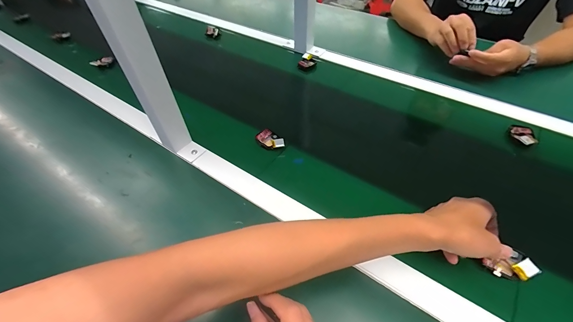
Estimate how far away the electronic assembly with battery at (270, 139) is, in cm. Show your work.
Edge pixels: (259, 132), (283, 147)
True span ≈ 5.3 cm
Span in the image = √((283 - 259)² + (147 - 132)²) = 28 px
Focal length ≈ 270 px
Distance = focal length · true span / span in the image = 270 · 5.3 / 28 = 51.1 cm
